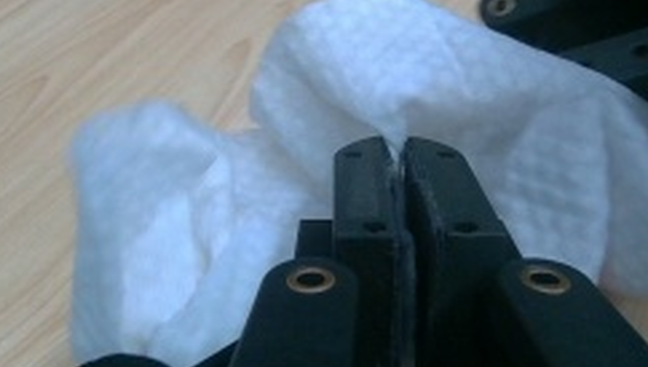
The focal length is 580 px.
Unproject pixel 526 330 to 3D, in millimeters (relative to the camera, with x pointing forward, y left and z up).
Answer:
(63, -22, -16)

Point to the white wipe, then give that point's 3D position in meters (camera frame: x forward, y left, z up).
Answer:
[416,100], at (0.114, -0.018, 0.016)

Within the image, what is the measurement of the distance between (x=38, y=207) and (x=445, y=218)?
0.618ft

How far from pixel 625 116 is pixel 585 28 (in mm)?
46

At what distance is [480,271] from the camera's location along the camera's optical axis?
0.077m

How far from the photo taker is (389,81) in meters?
0.115

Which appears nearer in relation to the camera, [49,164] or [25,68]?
[49,164]

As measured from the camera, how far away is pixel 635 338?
0.061 m

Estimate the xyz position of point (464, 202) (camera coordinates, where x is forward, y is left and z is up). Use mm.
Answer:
(85, -21, -3)

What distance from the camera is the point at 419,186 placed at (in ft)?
0.301

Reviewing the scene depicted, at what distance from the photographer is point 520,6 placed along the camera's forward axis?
5.72 inches

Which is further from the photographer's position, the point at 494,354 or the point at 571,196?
the point at 571,196

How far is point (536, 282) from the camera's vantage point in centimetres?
7.3

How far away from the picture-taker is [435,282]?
0.254 feet

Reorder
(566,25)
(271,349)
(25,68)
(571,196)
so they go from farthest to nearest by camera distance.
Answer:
(25,68)
(566,25)
(571,196)
(271,349)

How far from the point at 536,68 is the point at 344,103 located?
39mm

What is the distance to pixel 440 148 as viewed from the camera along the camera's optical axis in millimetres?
103

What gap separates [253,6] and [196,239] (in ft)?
0.622
